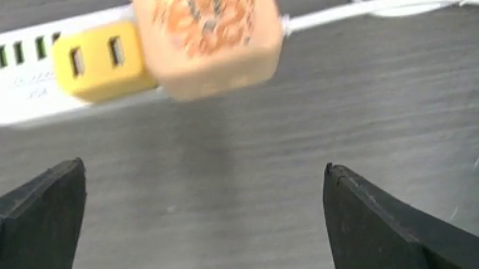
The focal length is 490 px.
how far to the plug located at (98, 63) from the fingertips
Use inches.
About 3 in from the plug located at (98, 63).
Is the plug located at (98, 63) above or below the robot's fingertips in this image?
In the image, the plug located at (98, 63) is above the robot's fingertips.
